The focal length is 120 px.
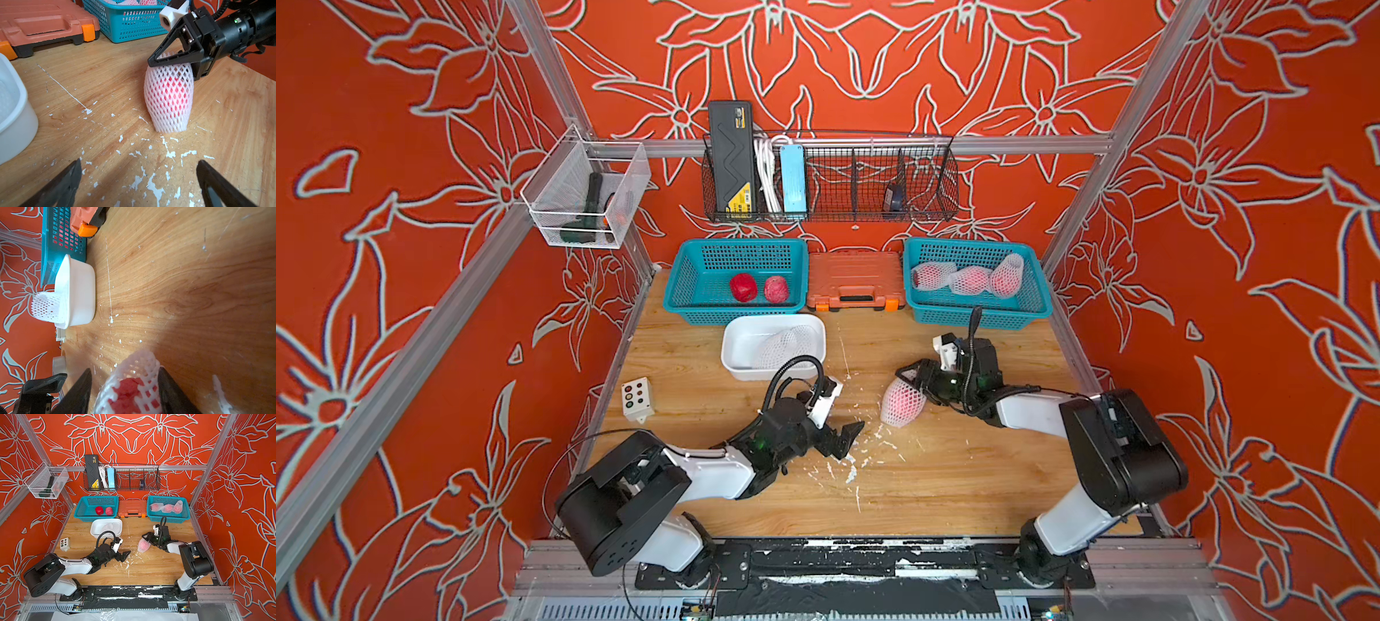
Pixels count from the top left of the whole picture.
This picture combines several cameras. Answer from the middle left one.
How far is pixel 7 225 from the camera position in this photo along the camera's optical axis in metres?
0.460

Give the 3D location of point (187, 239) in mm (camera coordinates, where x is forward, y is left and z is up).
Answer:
(121, -48, 66)

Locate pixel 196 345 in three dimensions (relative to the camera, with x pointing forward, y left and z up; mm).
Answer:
(114, -52, -30)

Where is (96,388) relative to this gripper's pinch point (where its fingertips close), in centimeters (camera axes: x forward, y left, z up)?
(17.1, 8.9, -12.2)

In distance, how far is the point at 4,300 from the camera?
500 mm

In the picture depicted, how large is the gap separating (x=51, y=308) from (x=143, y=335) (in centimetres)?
23.6

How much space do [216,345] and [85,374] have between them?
0.105m

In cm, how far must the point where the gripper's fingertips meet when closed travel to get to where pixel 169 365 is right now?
5.8

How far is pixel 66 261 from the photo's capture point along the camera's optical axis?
10.38 inches

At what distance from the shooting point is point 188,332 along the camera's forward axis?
11.9cm

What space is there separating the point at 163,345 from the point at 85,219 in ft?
0.898

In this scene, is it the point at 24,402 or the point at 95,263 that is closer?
the point at 24,402

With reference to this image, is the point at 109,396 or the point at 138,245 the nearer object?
the point at 109,396

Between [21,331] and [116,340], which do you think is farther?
[21,331]

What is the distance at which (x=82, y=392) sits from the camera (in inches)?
2.85

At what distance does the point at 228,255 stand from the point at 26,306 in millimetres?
810

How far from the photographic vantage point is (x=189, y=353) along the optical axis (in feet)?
0.387

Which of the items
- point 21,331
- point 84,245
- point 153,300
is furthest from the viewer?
point 21,331

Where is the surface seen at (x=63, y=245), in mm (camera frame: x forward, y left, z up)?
(273, 190, 153)

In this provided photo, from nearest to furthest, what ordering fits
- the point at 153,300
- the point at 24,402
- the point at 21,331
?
the point at 153,300 < the point at 24,402 < the point at 21,331

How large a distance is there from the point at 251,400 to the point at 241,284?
2.93 inches

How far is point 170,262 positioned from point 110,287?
133 mm

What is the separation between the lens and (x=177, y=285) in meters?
0.127

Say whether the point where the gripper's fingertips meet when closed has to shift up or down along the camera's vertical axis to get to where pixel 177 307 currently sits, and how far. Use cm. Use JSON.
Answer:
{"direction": "up", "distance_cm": 5.2}

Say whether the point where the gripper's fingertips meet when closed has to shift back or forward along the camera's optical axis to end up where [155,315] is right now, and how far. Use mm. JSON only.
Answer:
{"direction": "forward", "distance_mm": 51}

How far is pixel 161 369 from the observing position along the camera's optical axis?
0.095m

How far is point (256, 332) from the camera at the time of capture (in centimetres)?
8.7
